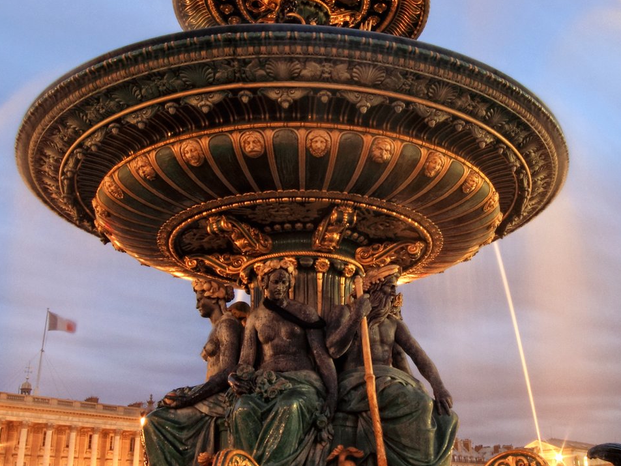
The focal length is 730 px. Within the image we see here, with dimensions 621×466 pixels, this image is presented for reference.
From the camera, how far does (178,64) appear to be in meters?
7.01

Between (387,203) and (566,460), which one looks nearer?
(387,203)

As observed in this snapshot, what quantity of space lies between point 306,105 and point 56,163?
3.17 m

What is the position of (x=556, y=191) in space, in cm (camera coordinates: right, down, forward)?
(328, -55, 947)

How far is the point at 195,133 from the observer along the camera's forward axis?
7.51 meters

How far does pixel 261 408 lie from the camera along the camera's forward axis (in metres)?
7.25

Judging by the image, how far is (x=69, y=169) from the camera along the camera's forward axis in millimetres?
8479

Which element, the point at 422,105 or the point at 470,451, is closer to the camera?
the point at 422,105

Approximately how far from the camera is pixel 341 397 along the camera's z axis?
7.75 metres

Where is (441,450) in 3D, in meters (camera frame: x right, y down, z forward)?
(1.43, 2.35, 7.71)

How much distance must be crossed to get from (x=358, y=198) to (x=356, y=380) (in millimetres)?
1989

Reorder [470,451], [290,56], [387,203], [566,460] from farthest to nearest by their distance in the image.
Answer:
[566,460], [470,451], [387,203], [290,56]

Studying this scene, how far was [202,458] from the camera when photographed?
22.7 ft

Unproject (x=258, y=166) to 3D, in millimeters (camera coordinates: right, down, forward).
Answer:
(-509, -675, 7599)

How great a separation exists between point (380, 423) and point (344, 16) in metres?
5.99

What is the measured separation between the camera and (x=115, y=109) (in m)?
7.55

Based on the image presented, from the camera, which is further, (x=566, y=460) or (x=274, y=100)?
(x=566, y=460)

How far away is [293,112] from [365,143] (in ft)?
2.58

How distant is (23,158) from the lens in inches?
344

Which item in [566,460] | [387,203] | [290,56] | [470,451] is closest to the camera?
[290,56]

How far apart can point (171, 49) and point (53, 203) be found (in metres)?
3.66

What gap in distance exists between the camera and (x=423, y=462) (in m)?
7.47

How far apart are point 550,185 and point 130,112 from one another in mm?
5212
